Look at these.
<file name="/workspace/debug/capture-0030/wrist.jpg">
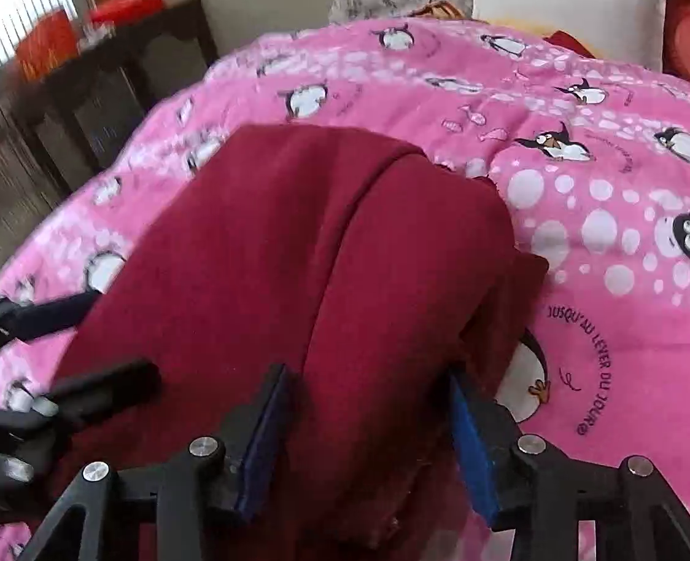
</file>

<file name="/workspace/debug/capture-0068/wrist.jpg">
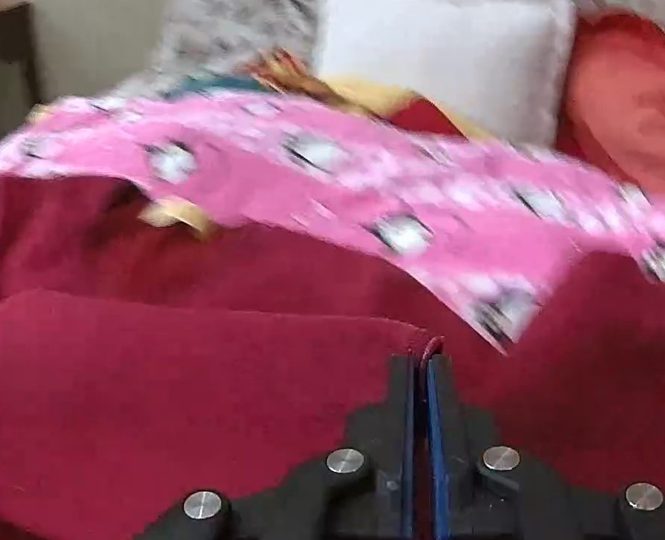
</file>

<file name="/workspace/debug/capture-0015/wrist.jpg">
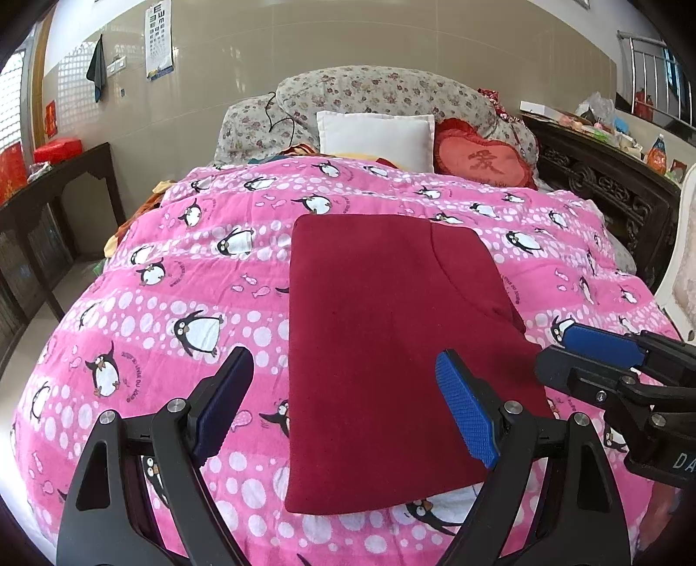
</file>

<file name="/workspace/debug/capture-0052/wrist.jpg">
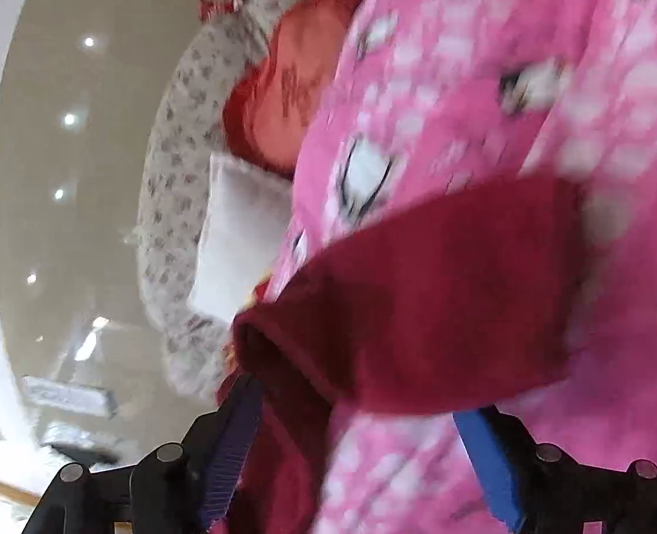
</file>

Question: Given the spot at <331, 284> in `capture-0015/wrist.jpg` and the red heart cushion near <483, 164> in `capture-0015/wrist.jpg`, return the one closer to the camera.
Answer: the spot at <331, 284> in `capture-0015/wrist.jpg`

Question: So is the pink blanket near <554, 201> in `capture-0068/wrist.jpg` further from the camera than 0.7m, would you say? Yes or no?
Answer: no

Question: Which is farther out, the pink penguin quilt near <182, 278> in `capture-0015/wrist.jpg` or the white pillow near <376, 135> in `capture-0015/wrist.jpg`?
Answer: the white pillow

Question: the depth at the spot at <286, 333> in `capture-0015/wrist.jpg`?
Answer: 0.239m

